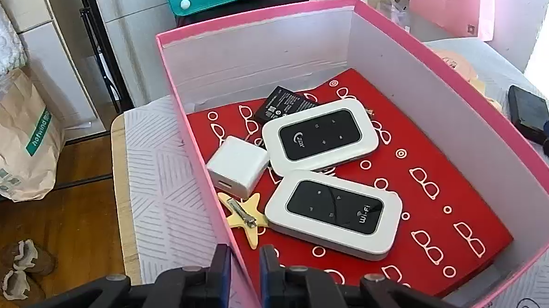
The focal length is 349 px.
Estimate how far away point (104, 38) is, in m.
0.999
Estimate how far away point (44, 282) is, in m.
0.969
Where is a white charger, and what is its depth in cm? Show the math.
Location: (237, 166)
Endpoints: (223, 191), (247, 142)
Size in the image = √((247 − 223)² + (191 − 142)²) = 55 px
True size ≈ 4.7 cm
Depth = focal length × true size / size in the image = 349 × 4.7 / 55 = 29.8 cm
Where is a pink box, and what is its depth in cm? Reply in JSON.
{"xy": [447, 71], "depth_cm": 23.3}
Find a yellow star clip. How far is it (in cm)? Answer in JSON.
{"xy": [244, 213], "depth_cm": 25.9}
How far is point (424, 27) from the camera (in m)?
1.029
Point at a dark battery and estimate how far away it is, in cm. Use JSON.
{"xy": [282, 104], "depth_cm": 34.0}
